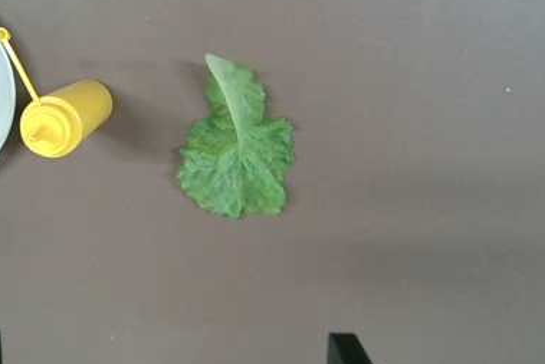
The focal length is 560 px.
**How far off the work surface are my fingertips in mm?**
404 millimeters.

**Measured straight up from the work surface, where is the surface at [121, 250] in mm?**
0 millimeters.

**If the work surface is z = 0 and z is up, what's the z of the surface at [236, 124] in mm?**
30 millimeters.

